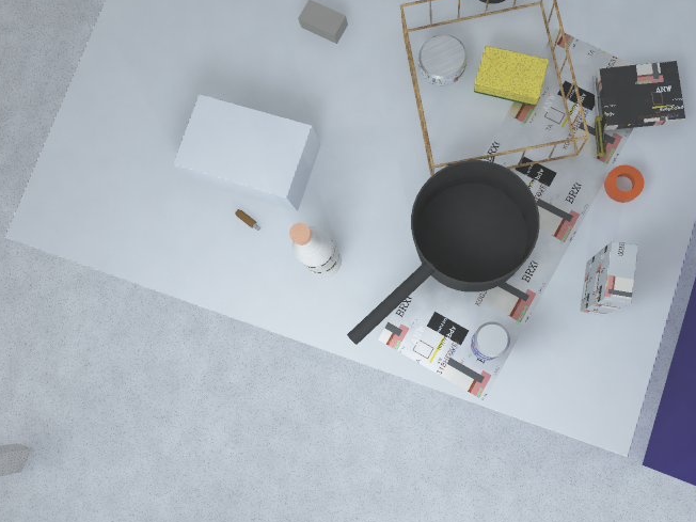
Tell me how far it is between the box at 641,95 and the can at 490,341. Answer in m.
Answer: 0.52 m
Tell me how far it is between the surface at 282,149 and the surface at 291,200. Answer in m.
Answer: 0.09 m
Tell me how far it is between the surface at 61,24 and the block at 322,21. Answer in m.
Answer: 1.19 m
